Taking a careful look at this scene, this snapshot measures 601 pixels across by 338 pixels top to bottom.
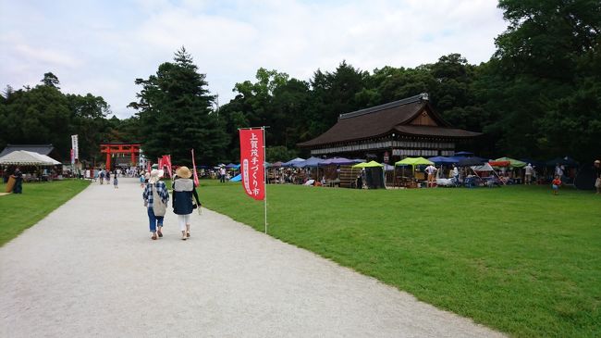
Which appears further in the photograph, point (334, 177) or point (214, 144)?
point (214, 144)

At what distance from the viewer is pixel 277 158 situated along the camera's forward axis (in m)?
47.0

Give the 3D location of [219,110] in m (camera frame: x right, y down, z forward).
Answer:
(-11.15, -8.03, 56.53)

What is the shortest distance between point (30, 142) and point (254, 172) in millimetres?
50262

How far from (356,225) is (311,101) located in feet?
152

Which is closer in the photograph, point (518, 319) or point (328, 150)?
point (518, 319)

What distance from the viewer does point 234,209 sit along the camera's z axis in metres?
13.9

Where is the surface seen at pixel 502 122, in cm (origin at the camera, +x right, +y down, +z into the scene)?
(1542, -353, 3131)

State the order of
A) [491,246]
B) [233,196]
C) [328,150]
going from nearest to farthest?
1. [491,246]
2. [233,196]
3. [328,150]

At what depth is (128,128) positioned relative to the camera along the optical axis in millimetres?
74625

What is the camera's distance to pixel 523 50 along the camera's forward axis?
25141 mm

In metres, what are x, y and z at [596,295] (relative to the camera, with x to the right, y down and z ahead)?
(3.19, 1.36, 4.41)

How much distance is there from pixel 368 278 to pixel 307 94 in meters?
52.2

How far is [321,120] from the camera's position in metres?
52.9

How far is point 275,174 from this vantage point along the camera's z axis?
37969 millimetres

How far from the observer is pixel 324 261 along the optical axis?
6.48 metres

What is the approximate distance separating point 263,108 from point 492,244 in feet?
164

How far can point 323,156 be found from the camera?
43906mm

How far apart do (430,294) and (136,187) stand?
28543 mm

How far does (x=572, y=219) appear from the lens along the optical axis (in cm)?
976

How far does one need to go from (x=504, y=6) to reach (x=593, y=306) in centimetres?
2650

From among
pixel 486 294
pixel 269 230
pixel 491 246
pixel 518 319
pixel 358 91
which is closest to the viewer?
pixel 518 319

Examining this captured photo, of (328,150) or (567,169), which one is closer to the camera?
(567,169)
